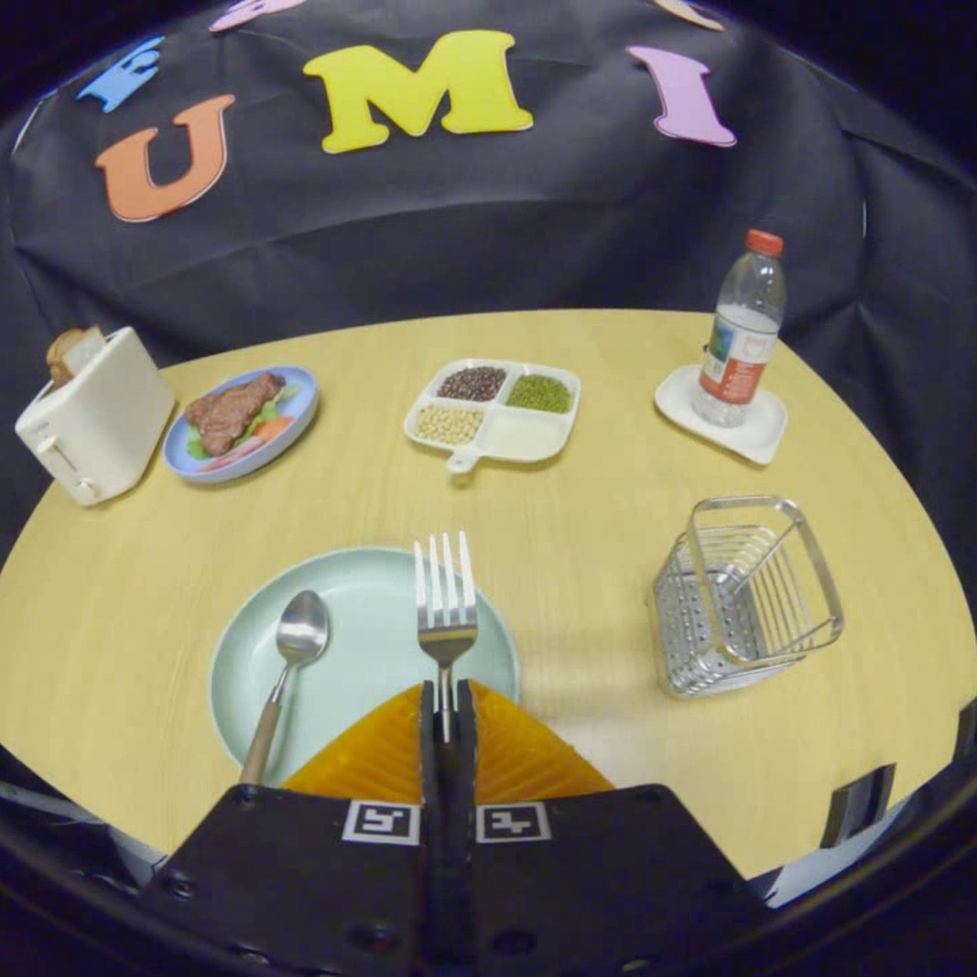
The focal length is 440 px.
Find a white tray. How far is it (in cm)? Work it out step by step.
Location: (501, 415)
Edge pixels: (406, 416), (576, 416)
Span in pixels = 576 − 406 = 170 px
Actual span ≈ 16.5 cm
Distance from the camera = focal length × actual span ÷ span in pixels = 440 × 16.5 ÷ 170 = 42.7 cm
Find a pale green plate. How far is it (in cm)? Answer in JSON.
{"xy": [375, 662], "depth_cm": 25.8}
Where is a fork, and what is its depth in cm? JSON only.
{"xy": [447, 615], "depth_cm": 16.2}
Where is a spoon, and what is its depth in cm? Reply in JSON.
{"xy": [303, 628], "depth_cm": 27.2}
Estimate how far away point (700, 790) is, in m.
0.167
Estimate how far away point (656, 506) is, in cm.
33.2
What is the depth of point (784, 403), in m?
0.399
